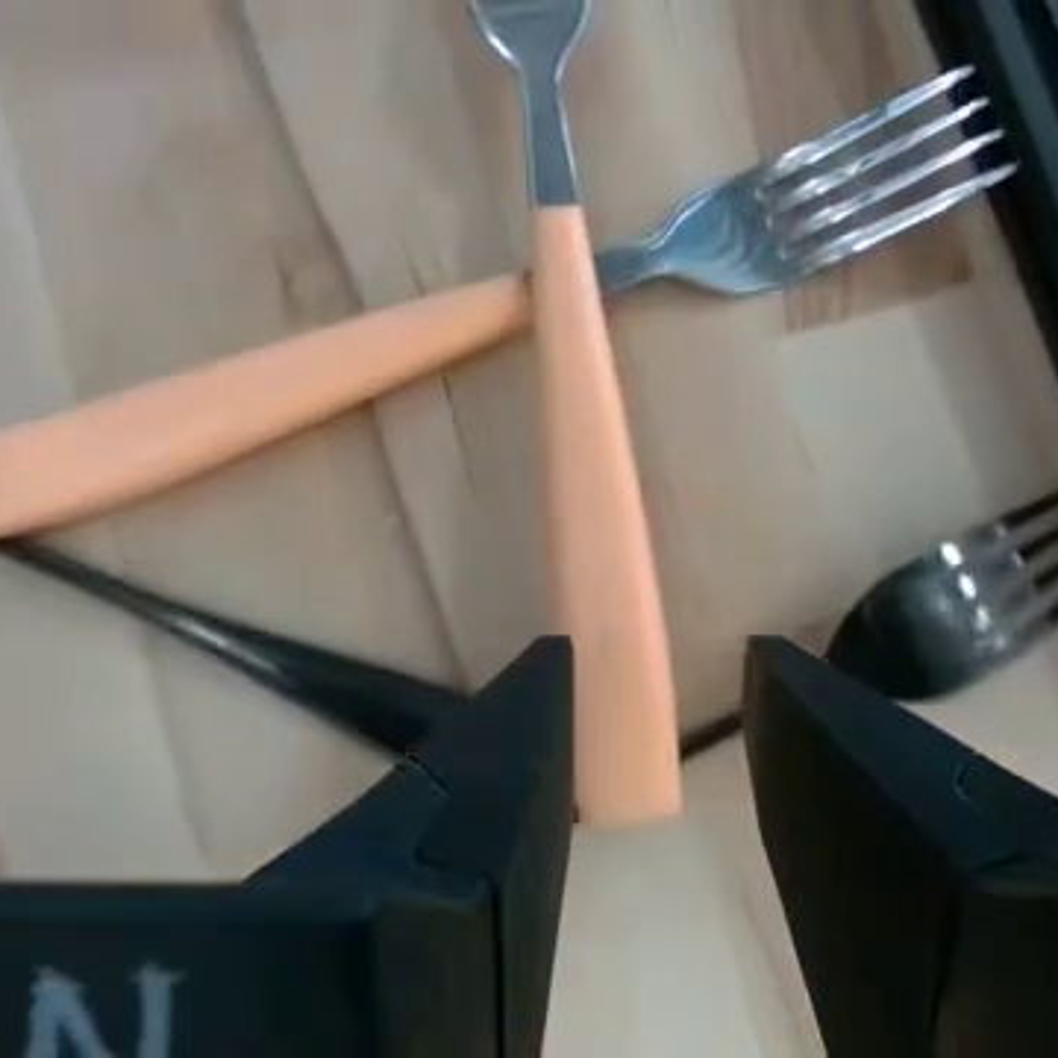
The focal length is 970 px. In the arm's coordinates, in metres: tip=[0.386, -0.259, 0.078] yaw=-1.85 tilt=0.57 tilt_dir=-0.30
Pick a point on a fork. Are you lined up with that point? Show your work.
Fork: at (859, 186)
Going straight down, the gripper lands at: (648, 704)
Gap right in the picture ≈ 0.044 m
Gap up in the picture ≈ 0.102 m
Picture right, in the arm's axes = (cos(yaw), sin(yaw)) = (cos(-1.85), sin(-1.85)) = (-0.276, -0.961)
Picture up, in the arm's axes = (-sin(yaw), cos(yaw)) = (0.961, -0.276)
Move = gap right * picture right + gap up * picture up = 0.044 * (-0.276, -0.961) + 0.102 * (0.961, -0.276) = (0.086, -0.070) m
Target = tip + move = (0.386, -0.259) + (0.086, -0.070) = (0.472, -0.329) m
Distance to move = sqrt(0.086^2 + (-0.070)^2) = 0.111 m
Lined up (within 0.02 m)? 0.111 >= 0.02, so no
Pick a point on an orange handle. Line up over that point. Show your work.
Orange handle: at (36, 474)
Going straight down, the gripper lands at: (648, 704)
Gap right in the picture ≈ -0.110 m
Gap up in the picture ≈ 0.040 m
Picture right, in the arm's axes = (cos(yaw), sin(yaw)) = (cos(-1.85), sin(-1.85)) = (-0.276, -0.961)
Picture up, in the arm's axes = (-sin(yaw), cos(yaw)) = (0.961, -0.276)
Move = gap right * picture right + gap up * picture up = -0.110 * (-0.276, -0.961) + 0.040 * (0.961, -0.276) = (0.069, 0.095) m
Target = tip + move = (0.386, -0.259) + (0.069, 0.095) = (0.455, -0.164) m
Distance to move = sqrt(0.069^2 + 0.095^2) = 0.117 m
Lined up before moving (within 0.02 m)? 0.117 >= 0.02, so no
